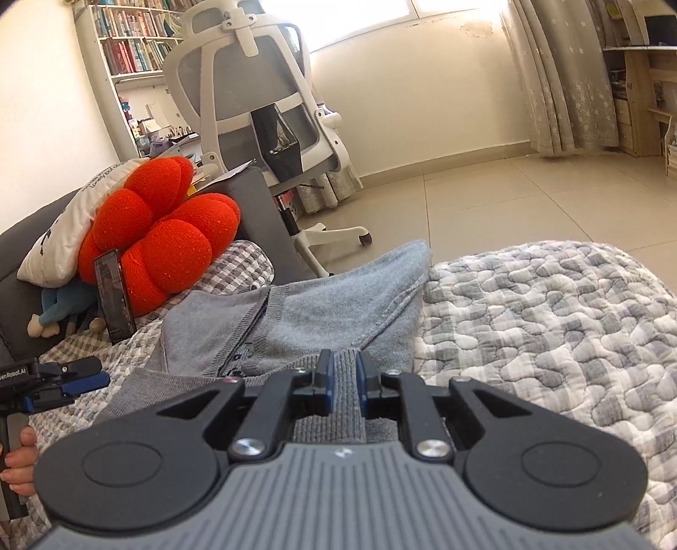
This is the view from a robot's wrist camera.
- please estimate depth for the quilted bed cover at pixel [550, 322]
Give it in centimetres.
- 18.1cm
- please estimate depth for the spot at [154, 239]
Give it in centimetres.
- 47.8cm
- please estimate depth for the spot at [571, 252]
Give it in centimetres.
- 22.5cm
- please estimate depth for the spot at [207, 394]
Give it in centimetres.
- 7.7cm
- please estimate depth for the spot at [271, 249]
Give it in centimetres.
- 81.4cm
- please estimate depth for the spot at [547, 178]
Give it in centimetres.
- 131.1cm
